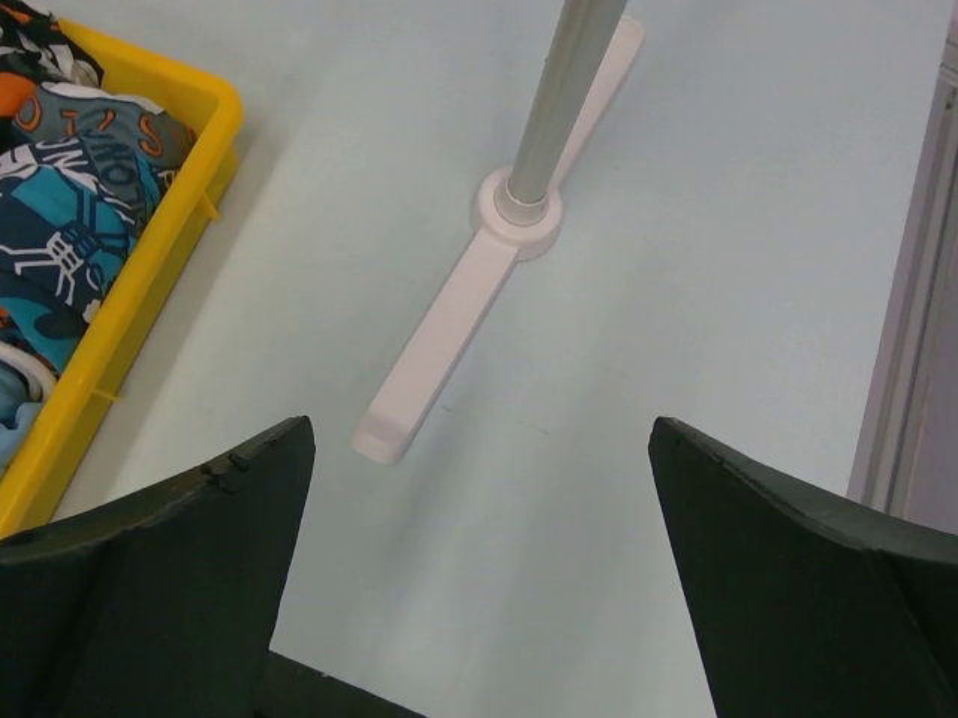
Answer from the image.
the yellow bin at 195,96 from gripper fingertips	0.298 m.
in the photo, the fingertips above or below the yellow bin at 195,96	Below.
